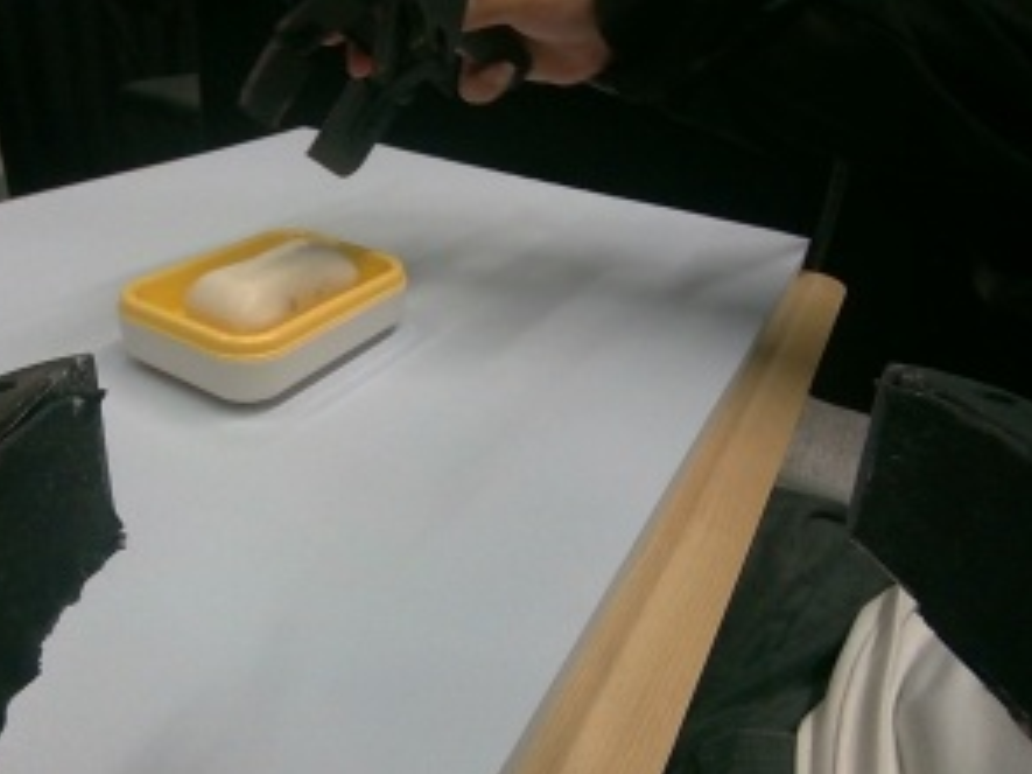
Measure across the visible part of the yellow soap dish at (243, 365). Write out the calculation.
Real size ≈ 13.7 cm
Opposite edges: (138, 360), (402, 267)
Size in the image = √((402 - 138)² + (360 - 267)²) = 280 px
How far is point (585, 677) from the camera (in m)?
0.24
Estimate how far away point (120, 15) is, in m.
1.94
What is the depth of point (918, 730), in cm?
24.0
